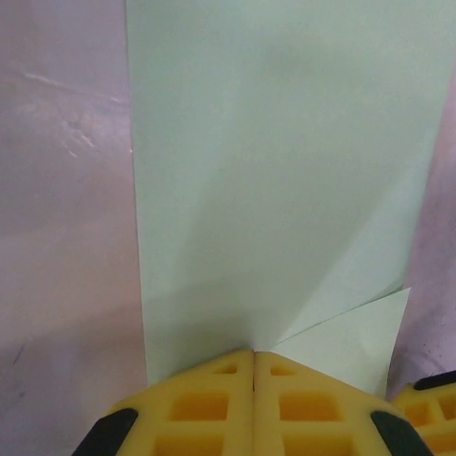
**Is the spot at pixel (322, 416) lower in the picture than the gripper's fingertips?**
yes

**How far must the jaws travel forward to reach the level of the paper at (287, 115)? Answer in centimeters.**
roughly 1.4 centimeters

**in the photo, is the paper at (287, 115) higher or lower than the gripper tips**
higher

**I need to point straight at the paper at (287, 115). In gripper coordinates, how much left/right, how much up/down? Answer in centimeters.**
right by 0.7 centimeters and up by 5.9 centimeters

